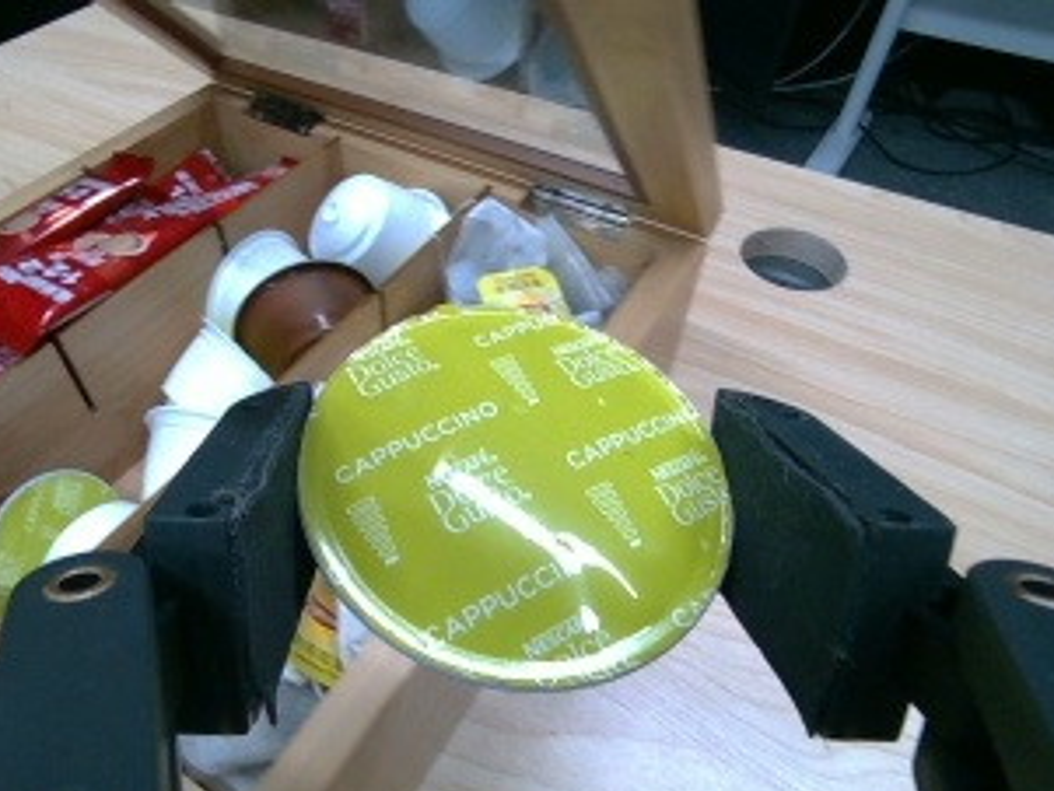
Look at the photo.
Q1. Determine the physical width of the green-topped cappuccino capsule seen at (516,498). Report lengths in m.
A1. 0.046

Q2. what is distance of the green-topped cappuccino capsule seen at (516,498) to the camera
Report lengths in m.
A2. 0.078

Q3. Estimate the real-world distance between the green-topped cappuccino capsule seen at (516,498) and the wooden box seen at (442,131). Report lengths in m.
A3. 0.225

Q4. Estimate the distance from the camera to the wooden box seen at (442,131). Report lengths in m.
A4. 0.273

